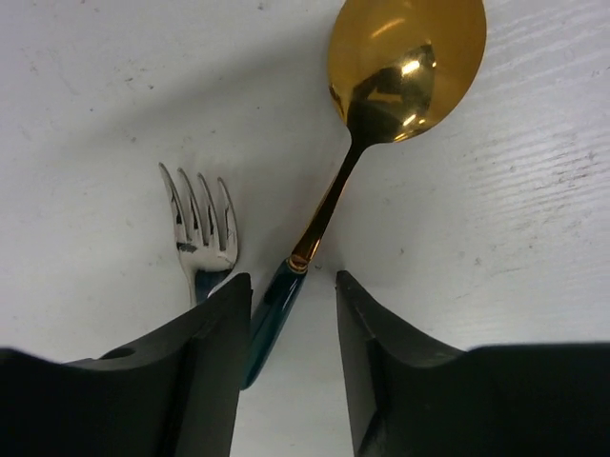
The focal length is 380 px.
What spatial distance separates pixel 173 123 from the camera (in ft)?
0.422

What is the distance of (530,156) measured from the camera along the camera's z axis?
0.116 metres

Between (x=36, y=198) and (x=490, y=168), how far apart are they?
0.174 m

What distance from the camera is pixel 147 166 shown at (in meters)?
0.139

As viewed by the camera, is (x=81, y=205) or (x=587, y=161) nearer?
(x=587, y=161)

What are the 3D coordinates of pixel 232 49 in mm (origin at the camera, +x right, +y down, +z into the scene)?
(-23, -56, 114)

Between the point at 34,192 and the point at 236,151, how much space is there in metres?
0.091

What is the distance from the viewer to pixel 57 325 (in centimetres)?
19.3

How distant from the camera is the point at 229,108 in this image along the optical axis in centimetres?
12.3

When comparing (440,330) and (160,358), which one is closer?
(160,358)

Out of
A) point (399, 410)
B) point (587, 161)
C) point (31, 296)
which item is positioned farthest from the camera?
point (31, 296)

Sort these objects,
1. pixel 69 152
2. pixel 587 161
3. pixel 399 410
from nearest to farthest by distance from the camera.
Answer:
pixel 399 410 → pixel 587 161 → pixel 69 152

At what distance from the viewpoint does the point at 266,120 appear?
0.123 metres

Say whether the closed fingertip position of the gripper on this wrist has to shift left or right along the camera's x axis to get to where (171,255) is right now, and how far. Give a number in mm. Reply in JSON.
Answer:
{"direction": "left", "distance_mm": 52}

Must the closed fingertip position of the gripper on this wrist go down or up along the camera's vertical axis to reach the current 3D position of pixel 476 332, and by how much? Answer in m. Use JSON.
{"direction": "down", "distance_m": 0.023}

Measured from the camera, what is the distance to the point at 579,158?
4.51 inches

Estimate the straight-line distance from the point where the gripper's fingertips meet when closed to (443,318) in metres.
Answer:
0.064

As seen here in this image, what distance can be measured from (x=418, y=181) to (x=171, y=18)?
3.64 inches

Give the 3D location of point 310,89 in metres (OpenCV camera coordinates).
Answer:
(0.001, -0.044, 0.116)

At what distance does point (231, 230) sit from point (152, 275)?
0.048 metres

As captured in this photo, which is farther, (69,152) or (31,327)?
(31,327)

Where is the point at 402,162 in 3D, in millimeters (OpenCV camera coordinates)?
(31, -23, 124)

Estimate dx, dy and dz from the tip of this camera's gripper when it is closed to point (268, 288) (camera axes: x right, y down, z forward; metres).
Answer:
(-0.011, 0.005, 0.008)

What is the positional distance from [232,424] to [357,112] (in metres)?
0.099

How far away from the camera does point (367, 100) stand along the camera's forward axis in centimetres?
11.1

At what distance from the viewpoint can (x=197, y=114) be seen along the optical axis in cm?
12.6
